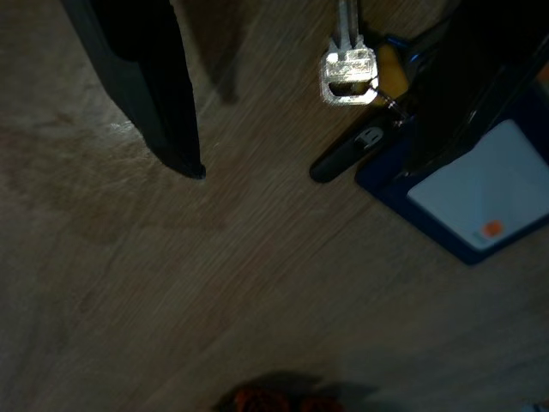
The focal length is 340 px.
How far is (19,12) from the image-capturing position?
101mm

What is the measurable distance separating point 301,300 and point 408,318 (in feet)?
0.301

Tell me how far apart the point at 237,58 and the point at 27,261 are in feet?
0.518

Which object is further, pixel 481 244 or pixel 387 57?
pixel 481 244

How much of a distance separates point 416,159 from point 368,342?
226mm

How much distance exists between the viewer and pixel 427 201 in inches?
6.60

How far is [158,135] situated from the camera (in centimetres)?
7.8

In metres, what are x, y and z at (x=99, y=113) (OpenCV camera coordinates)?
(-0.066, -0.037, 0.126)

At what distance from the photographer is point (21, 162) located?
13.8 cm

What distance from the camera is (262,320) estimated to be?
0.244 metres

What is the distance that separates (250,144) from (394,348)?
0.243m

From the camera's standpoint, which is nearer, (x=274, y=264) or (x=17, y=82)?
(x=17, y=82)

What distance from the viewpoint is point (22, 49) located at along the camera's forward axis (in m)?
0.108

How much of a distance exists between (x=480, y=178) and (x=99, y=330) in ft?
0.840

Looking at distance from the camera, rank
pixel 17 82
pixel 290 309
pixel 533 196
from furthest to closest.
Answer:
1. pixel 290 309
2. pixel 533 196
3. pixel 17 82

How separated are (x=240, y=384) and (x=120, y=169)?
0.266m

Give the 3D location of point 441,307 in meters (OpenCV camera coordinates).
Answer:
(0.123, 0.071, 0.251)

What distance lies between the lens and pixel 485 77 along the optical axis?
0.221 feet

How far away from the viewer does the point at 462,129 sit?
7.6 cm

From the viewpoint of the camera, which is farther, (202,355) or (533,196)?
(202,355)

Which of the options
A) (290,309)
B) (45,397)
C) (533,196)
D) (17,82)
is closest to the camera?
(17,82)

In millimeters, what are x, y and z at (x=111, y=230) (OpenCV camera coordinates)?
(-82, 9, 170)

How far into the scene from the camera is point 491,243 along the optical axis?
0.635ft
